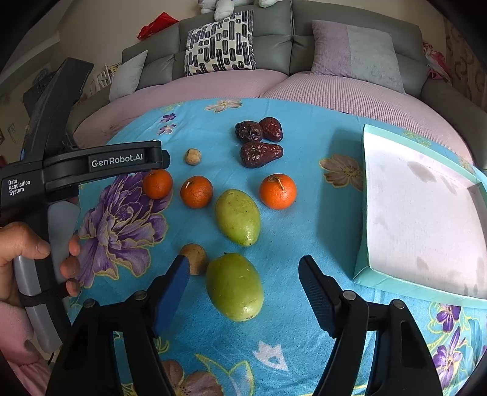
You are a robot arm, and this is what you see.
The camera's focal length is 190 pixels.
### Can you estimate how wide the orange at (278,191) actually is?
3.5 cm

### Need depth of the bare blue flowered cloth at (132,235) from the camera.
18.0 cm

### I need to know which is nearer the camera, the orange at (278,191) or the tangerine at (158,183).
the orange

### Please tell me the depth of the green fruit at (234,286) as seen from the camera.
11.0 cm

